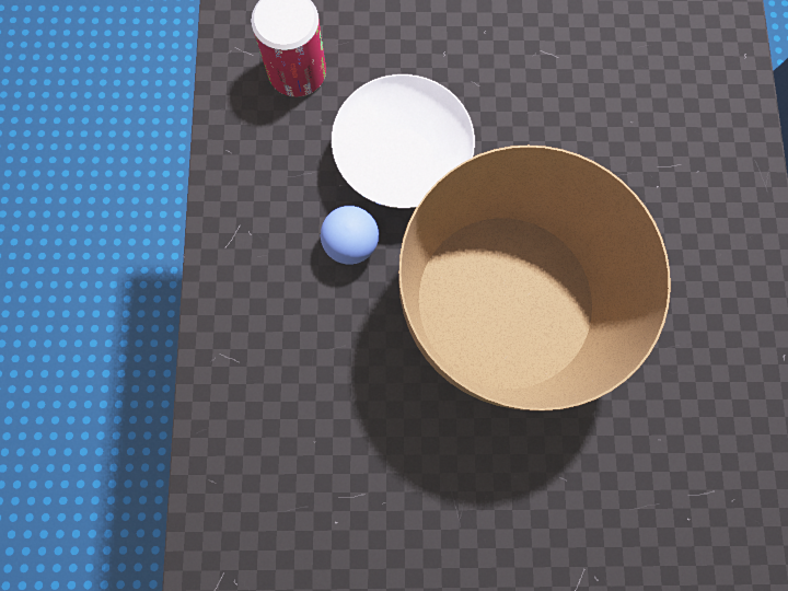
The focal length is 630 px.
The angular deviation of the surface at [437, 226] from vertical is 16 deg.
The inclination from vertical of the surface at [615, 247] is 11 deg.
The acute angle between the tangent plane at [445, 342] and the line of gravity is 90 deg.
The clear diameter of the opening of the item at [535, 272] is 256 mm.
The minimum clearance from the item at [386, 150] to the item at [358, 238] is 14 mm.
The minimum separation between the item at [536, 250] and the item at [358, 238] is 45 mm.
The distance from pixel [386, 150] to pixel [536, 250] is 220 mm.
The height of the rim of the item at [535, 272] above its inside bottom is 145 mm.
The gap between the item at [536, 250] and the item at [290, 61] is 225 mm.
